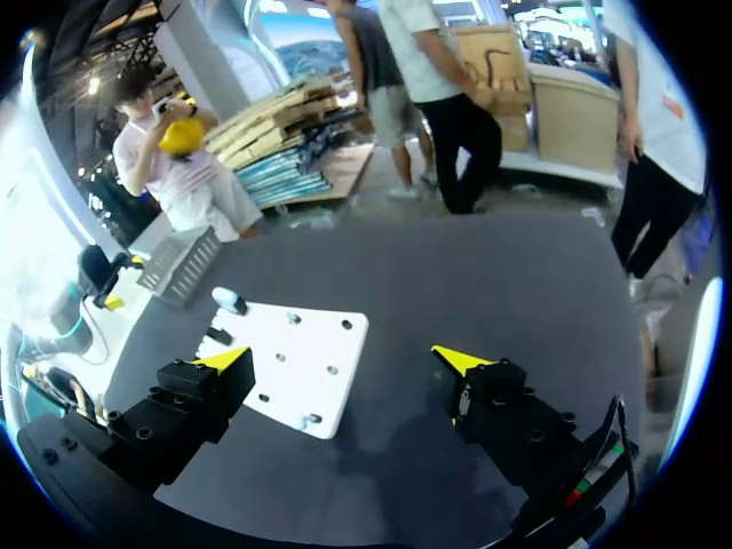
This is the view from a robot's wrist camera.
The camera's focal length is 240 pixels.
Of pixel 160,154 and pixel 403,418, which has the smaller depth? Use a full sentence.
Between pixel 160,154 and pixel 403,418, the one more in the foreground is pixel 403,418.
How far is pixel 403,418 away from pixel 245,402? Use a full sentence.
The actual distance between pixel 403,418 and pixel 245,402 is close to 21.0 centimetres.
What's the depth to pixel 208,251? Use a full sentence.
Relative to the camera, pixel 208,251 sits at a depth of 56.1 centimetres.
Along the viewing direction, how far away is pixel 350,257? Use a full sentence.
The scene depth at pixel 350,257 is 38.6 centimetres.
